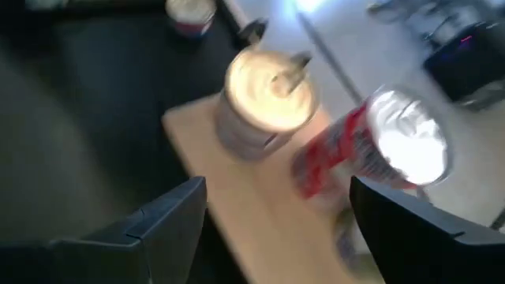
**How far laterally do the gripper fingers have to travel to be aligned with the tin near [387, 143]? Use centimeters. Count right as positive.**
8.7

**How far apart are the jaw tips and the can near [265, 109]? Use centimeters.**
11.3

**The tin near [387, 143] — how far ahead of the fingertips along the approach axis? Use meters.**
0.082

